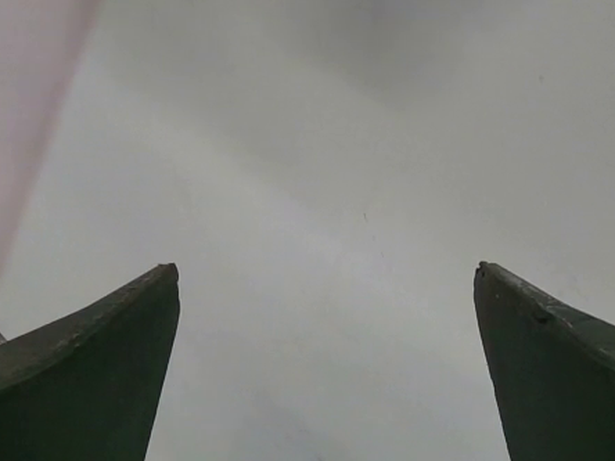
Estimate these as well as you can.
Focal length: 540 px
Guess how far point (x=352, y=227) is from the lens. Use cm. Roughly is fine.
43 centimeters, roughly.

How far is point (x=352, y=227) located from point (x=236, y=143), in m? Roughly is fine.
They're about 0.14 meters apart.

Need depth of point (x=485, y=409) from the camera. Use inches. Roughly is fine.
Close to 15 inches.

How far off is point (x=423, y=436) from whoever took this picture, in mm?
403 millimeters or so.

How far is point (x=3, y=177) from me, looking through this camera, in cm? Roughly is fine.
About 62 centimeters from the camera.

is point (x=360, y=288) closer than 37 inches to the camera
Yes

